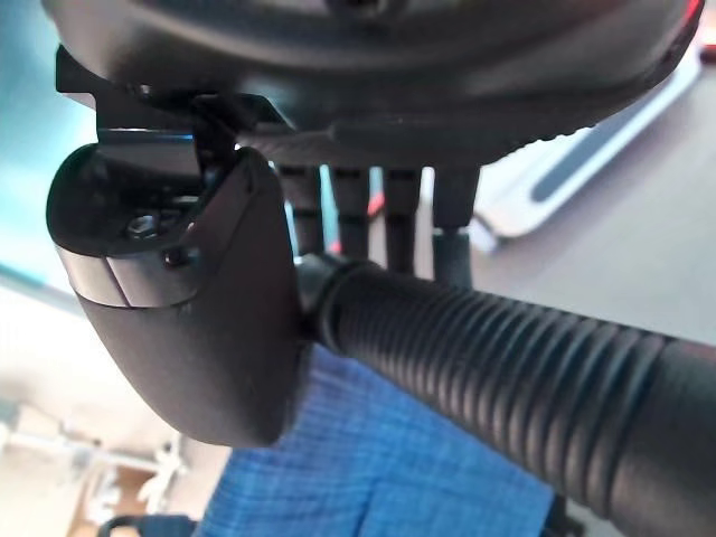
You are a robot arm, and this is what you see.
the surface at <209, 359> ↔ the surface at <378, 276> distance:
5.2 centimeters
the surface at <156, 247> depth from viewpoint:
5.7 centimeters
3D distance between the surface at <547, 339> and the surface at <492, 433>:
2.2 centimeters
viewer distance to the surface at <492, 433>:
6.8 centimeters
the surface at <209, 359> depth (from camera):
7.3 centimeters
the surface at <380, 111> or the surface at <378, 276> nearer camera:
The surface at <380, 111>
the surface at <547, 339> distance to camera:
6.7 centimeters
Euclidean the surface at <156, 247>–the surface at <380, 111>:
4.6 centimeters
